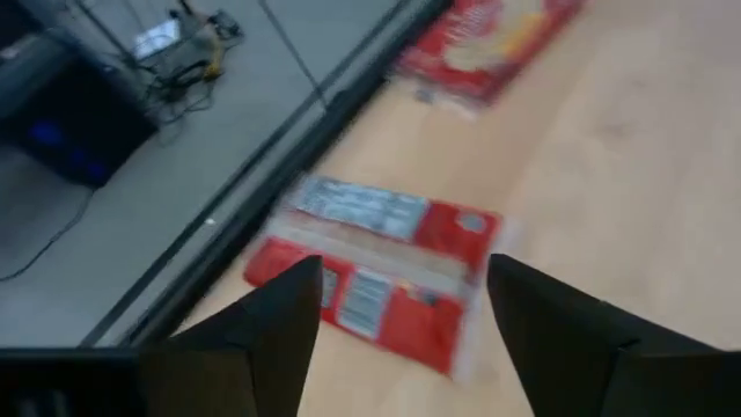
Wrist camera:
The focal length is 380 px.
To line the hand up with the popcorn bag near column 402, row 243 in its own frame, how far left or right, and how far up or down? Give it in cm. right 0.8 cm, down 4.8 cm
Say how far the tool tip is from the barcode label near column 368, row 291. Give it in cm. 13.1 cm
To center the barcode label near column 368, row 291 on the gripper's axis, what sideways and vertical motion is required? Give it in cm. left 1.3 cm, down 7.2 cm
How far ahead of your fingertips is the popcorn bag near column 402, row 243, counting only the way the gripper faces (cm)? 12.9 cm
